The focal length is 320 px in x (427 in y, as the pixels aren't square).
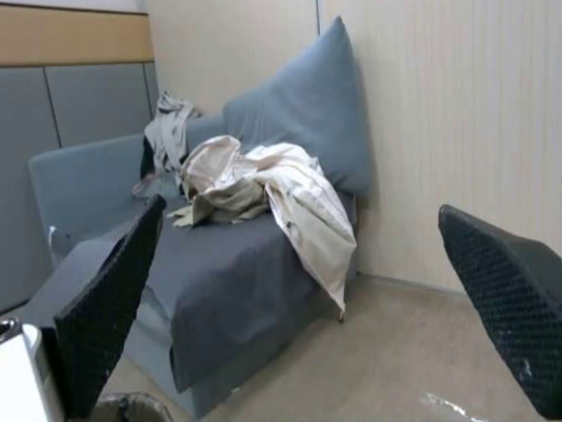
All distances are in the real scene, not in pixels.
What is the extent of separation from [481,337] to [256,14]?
3.905 feet

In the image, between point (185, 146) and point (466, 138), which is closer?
point (466, 138)

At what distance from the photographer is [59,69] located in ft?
5.46

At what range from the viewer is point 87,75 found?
5.744 ft

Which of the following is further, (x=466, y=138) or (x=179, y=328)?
(x=466, y=138)

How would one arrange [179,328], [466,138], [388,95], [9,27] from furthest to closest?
[9,27]
[388,95]
[466,138]
[179,328]

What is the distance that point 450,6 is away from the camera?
91.0 cm

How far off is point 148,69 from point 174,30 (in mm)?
301

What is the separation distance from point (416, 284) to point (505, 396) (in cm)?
45.3

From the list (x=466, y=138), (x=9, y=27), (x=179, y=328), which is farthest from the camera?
(x=9, y=27)

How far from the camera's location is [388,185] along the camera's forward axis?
3.661ft

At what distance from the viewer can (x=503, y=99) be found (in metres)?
0.86

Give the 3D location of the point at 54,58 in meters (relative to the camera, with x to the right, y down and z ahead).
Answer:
(-1.158, -0.582, 1.650)

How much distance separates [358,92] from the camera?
1.12 m

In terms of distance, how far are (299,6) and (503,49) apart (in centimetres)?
68.6

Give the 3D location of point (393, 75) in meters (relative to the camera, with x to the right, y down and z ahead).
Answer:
(0.358, -0.322, 1.041)

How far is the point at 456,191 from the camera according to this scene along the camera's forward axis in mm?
979

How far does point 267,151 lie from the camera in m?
1.11

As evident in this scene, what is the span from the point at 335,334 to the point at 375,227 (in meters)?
0.36

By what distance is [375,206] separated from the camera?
1160mm

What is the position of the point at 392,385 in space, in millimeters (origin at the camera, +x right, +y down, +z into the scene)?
(260, 305, 752)

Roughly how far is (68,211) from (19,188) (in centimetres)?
25.0

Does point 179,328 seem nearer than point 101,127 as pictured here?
Yes
